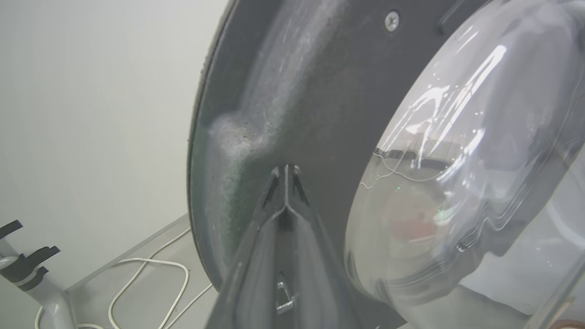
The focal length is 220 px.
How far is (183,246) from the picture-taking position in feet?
2.611

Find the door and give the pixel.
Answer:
(293,82)

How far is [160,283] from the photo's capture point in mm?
671

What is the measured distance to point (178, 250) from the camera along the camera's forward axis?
2.569 feet
